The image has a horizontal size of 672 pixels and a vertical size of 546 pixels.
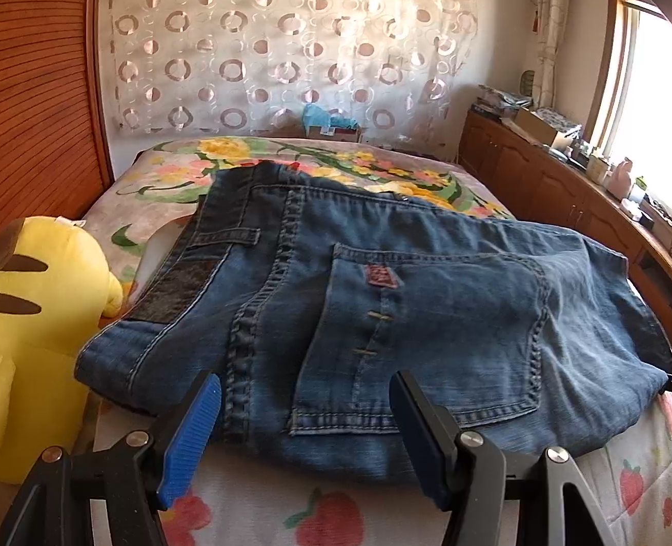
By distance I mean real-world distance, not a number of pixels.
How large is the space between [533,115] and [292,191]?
1.849 metres

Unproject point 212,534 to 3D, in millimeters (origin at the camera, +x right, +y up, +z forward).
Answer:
(-51, -112, 95)

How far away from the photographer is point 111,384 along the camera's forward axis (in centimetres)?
11.4

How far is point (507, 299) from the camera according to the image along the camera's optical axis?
0.172 metres

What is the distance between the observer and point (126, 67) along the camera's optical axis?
1209 millimetres

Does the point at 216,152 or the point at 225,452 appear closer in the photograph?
the point at 225,452

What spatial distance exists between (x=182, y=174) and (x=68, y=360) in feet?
2.285

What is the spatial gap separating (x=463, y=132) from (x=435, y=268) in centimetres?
219.5

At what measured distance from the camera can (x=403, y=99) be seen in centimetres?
172.2

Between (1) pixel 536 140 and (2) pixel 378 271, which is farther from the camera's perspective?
(1) pixel 536 140

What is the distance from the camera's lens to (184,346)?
0.430ft

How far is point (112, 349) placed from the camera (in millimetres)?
125

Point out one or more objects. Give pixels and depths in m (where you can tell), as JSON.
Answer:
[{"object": "wooden wall", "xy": [5, 108]}, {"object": "patterned curtain", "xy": [287, 42], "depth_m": 1.397}, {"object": "blue jeans", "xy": [389, 303], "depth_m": 0.151}, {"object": "yellow plush toy", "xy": [10, 334]}]

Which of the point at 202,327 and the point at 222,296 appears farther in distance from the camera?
the point at 222,296

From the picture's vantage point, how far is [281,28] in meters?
1.331

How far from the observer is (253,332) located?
0.446 feet

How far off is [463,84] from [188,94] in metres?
1.675

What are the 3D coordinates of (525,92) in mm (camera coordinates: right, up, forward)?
(1327, 1264, 1653)
